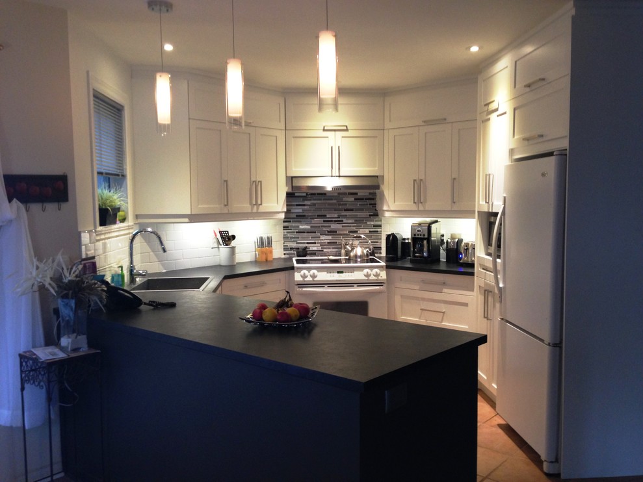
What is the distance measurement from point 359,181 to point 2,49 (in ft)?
10.1

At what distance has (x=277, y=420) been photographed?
1.91 m

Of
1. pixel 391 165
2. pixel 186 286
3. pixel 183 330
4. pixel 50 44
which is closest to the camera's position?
pixel 183 330

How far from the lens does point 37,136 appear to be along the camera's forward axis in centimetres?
285

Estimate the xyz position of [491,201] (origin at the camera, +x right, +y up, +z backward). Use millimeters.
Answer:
(1262, 291, -3960)

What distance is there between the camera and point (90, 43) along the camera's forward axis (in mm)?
3237

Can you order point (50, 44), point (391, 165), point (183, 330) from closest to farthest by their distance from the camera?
point (183, 330) < point (50, 44) < point (391, 165)

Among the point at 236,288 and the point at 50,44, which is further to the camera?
the point at 236,288

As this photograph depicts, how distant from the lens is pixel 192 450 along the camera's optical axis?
7.33 feet

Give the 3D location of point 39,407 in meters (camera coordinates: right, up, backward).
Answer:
(-1.46, -0.87, -2.78)

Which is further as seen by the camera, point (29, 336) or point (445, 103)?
point (445, 103)

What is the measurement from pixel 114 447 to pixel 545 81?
3.05 meters

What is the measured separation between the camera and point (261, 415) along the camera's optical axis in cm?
197

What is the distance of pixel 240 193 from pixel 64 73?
1.93 meters

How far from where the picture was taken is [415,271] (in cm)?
468

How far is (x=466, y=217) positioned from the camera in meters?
4.60

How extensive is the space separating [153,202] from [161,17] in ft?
5.20

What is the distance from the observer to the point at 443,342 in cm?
210

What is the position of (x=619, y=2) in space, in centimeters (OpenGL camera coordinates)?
(155, 124, -277)

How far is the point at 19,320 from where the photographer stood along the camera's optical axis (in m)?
2.72

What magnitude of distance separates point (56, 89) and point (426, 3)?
6.74 ft

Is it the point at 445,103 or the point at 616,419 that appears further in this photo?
the point at 445,103

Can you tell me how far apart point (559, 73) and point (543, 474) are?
7.30ft
